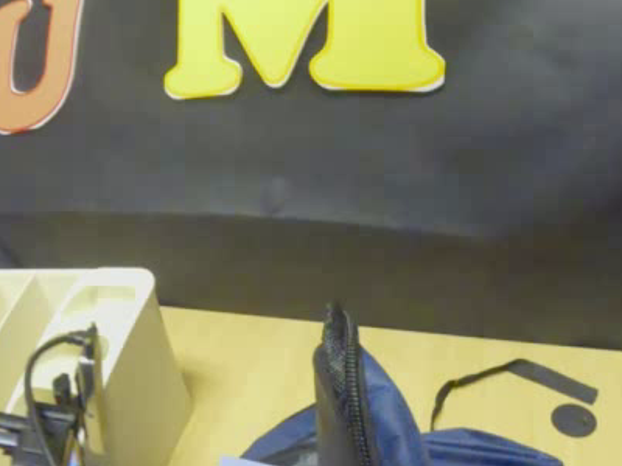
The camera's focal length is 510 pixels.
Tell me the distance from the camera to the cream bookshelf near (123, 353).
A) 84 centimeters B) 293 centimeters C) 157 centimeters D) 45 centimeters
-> D
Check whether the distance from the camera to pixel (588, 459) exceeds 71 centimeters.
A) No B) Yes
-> A
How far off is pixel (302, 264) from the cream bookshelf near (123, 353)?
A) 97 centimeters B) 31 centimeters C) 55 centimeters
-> B
